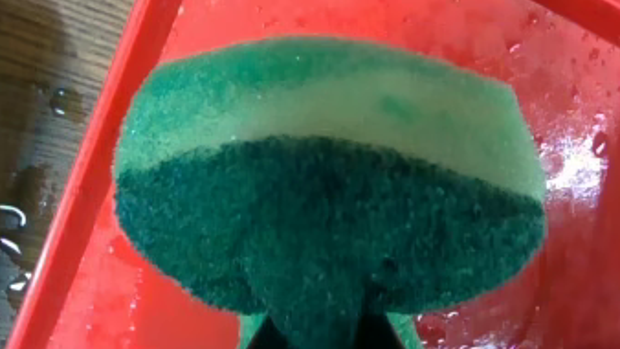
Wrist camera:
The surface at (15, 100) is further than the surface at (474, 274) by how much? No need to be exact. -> About 0.12 m.
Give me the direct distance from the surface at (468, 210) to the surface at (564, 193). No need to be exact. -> About 0.20 m.
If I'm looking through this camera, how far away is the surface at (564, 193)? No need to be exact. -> About 0.26 m.
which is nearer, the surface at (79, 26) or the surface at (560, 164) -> The surface at (79, 26).
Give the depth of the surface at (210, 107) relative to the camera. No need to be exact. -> About 0.08 m.
